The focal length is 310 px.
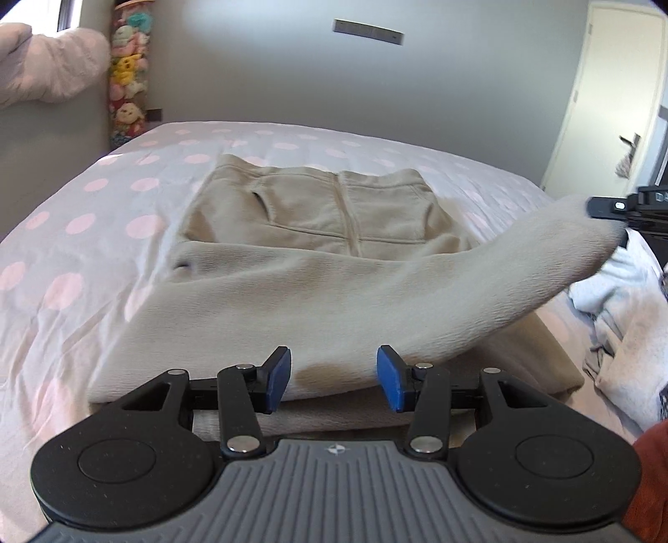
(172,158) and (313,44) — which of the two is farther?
(313,44)

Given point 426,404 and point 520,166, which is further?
point 520,166

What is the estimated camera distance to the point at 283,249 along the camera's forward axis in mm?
328

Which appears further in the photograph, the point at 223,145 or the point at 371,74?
the point at 371,74

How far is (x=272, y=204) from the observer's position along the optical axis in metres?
0.496

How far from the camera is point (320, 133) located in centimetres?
105.0

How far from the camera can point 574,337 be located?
1.375ft

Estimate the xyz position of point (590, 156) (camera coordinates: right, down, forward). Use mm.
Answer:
(1789, -872, 1525)

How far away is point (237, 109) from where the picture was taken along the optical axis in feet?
5.585

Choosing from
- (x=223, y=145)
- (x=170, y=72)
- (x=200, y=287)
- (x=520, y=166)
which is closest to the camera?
(x=200, y=287)

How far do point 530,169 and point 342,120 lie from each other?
5.002 feet

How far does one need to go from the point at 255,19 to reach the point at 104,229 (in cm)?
175.4

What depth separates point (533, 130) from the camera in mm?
1813

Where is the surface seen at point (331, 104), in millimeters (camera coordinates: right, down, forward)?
(-39, -1098, 1732)

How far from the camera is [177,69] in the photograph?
1.463 metres

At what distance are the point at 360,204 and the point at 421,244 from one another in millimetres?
148

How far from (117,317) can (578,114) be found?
2.740m

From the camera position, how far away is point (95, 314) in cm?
29.2

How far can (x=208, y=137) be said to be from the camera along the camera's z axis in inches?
33.54

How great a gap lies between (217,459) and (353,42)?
206.1cm

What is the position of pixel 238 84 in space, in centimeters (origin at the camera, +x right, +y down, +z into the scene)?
(-61.7, -122.4, 159.9)

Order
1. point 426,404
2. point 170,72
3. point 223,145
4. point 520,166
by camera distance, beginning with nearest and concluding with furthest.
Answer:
point 426,404
point 223,145
point 170,72
point 520,166

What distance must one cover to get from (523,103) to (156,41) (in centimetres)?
254.6
